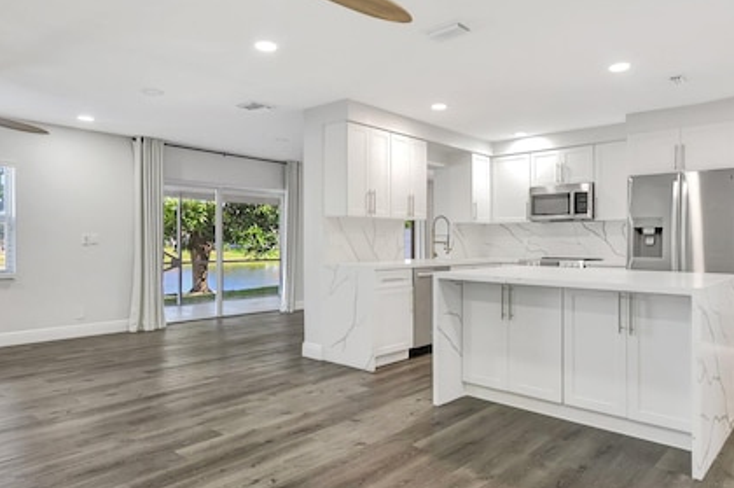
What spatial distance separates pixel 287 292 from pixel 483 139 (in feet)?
13.6

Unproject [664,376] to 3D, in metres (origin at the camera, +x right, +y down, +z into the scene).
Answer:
(1.65, 0.74, 2.83)

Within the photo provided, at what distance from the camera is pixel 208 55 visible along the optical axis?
404 cm

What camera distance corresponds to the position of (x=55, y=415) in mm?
3710

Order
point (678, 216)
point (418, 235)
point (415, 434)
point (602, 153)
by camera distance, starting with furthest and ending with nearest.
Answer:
point (418, 235) > point (602, 153) > point (678, 216) > point (415, 434)

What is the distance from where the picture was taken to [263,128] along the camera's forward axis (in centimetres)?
666

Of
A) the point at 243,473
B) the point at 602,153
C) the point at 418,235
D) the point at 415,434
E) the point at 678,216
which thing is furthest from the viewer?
the point at 418,235

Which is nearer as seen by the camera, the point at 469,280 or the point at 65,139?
the point at 469,280

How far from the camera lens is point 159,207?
7.47m

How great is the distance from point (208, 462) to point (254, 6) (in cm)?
253

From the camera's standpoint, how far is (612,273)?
345 centimetres

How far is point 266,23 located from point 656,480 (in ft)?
11.0

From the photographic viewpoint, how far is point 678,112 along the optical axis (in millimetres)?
5083

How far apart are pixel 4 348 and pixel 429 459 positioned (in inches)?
214

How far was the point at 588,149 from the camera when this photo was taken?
626 cm

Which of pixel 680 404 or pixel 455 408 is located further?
pixel 455 408

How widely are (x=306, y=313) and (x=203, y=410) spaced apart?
186 centimetres

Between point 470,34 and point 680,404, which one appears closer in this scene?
point 680,404

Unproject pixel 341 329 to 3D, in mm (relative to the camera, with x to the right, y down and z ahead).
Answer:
(-233, 828, 5095)

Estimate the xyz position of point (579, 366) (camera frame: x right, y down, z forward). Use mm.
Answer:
(1306, 755, 3169)

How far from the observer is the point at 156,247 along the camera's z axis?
743 cm

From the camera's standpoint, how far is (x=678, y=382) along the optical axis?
278cm

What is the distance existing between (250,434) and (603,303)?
225 centimetres
